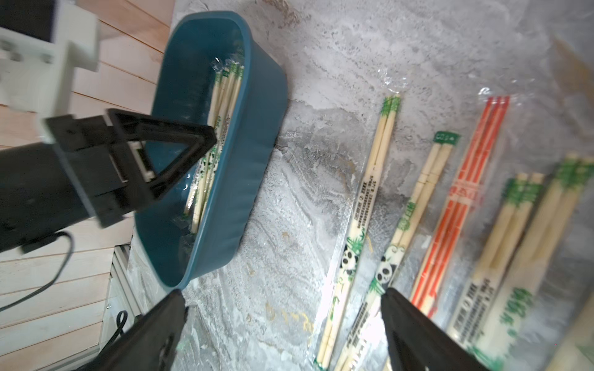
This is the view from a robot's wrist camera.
Distance between end-effector fingertips and the shallow dark teal plastic tray @ [209, 35]? A rough figure will do.
24 centimetres in a straight line.

